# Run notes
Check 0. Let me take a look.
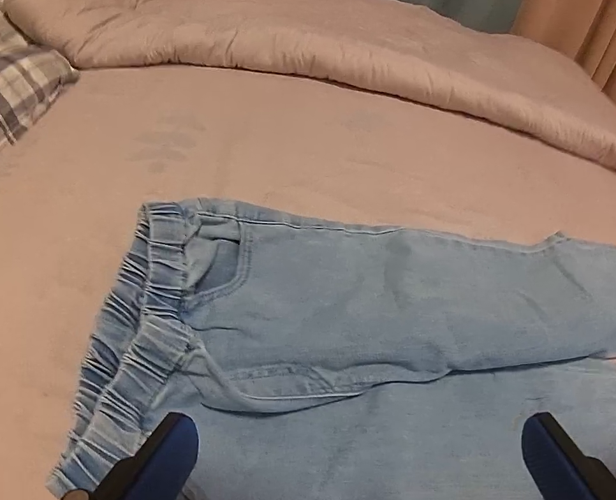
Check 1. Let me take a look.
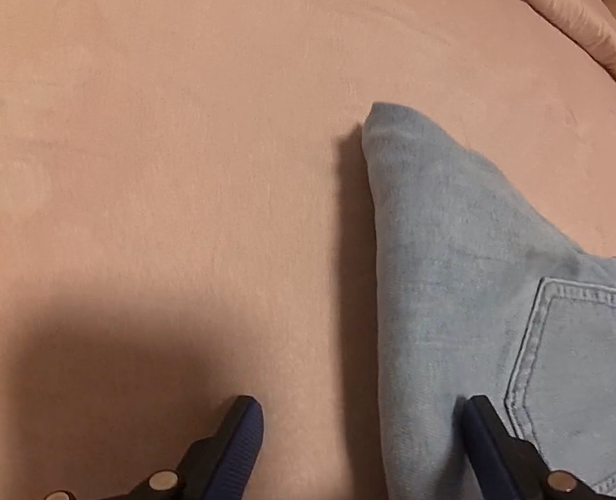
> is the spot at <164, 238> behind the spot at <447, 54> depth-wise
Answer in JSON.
{"estimate": false}
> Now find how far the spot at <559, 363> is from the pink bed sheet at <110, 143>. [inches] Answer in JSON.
{"estimate_in": 7.7}
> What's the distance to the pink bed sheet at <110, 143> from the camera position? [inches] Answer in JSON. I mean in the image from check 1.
{"estimate_in": 5.0}
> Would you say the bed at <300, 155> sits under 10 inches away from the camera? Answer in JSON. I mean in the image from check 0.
{"estimate": false}
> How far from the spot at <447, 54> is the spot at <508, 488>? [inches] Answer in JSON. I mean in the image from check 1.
{"estimate_in": 11.1}
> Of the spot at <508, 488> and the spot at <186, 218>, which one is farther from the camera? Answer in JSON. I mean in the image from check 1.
{"estimate": "spot at <186, 218>"}
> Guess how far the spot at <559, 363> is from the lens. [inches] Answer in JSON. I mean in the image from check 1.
{"estimate_in": 5.2}
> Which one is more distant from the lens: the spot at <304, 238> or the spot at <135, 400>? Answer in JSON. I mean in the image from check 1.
{"estimate": "spot at <304, 238>"}
